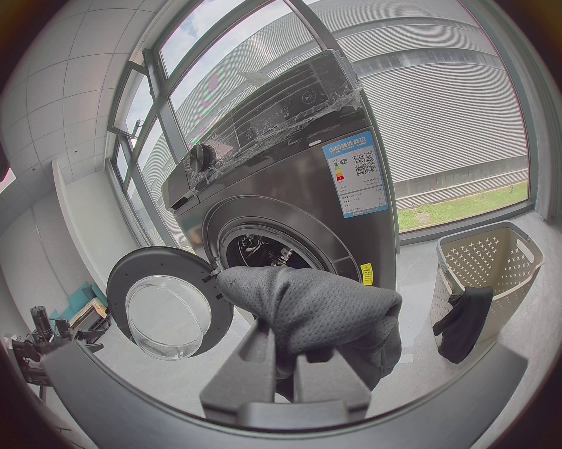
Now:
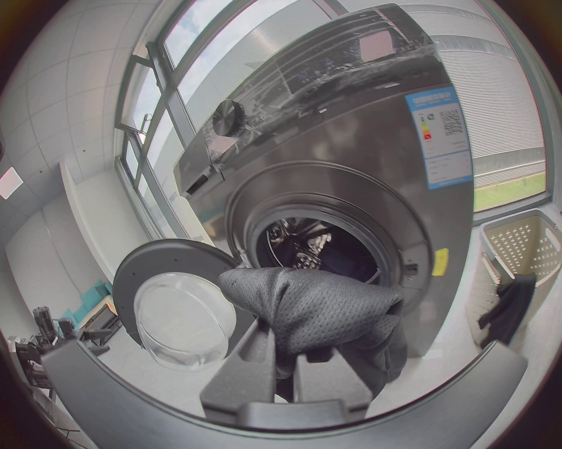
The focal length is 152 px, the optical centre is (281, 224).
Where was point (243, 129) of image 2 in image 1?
[210, 169]
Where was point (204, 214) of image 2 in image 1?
[186, 225]
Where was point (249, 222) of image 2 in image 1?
[220, 235]
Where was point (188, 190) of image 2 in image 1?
[172, 206]
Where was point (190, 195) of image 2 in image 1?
[175, 210]
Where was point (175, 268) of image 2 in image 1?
[161, 271]
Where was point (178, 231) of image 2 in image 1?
[164, 233]
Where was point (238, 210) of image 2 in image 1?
[212, 226]
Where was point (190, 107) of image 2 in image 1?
[180, 114]
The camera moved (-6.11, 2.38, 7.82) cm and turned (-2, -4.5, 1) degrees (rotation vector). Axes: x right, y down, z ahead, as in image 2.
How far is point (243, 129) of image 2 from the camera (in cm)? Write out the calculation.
In image 1: (210, 169)
Lens distortion: too large to triangulate
Estimated depth ~ 20.2 cm
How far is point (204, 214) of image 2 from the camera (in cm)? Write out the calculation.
In image 1: (186, 225)
Lens distortion: too large to triangulate
Estimated depth ~ 38.9 cm
